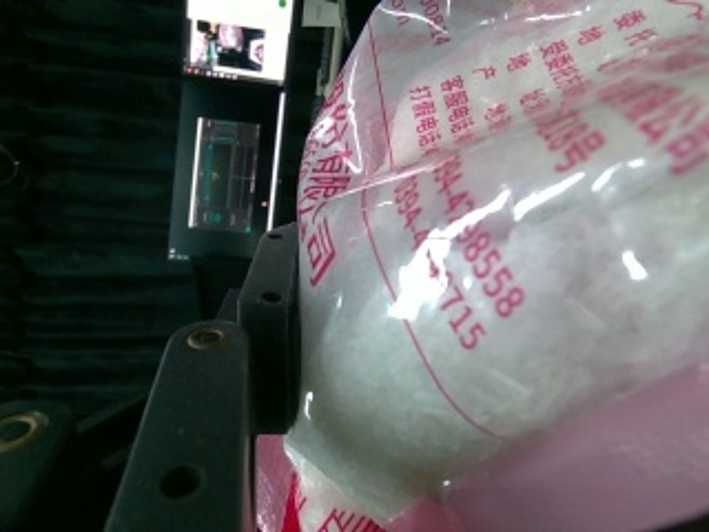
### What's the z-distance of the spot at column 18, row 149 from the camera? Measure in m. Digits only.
2.12

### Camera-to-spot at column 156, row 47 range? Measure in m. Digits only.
2.07

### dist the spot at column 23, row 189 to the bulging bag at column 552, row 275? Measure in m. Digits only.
2.62

